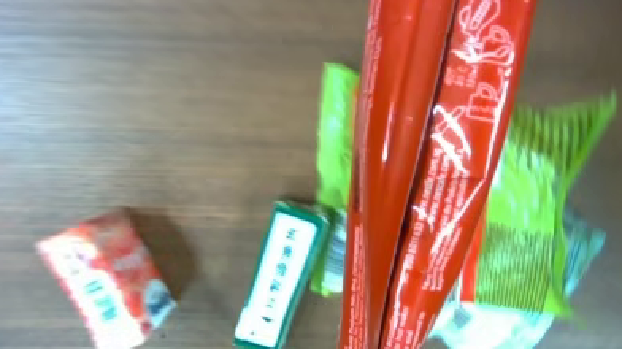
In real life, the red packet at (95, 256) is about 7.1 cm long.
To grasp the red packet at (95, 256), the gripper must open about 4.8 cm.
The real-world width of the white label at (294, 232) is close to 2.6 cm.
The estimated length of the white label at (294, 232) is 8.2 cm.
